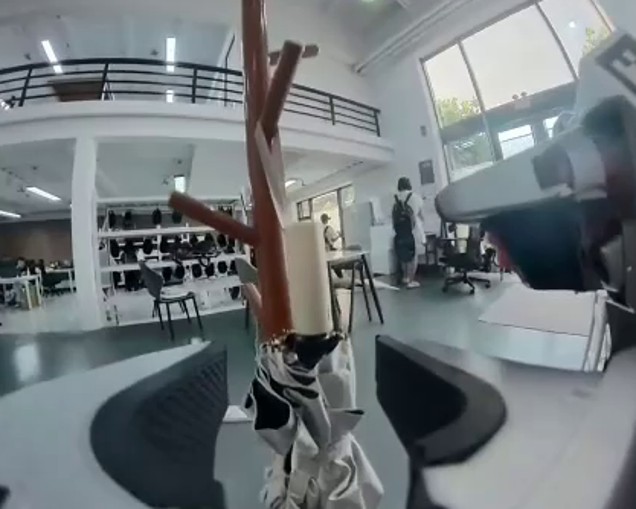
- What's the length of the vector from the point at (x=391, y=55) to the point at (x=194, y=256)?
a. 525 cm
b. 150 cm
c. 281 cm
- a
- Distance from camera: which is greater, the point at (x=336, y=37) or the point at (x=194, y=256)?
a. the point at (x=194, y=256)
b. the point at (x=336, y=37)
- b
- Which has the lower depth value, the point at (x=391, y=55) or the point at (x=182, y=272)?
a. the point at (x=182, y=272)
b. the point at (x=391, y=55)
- a
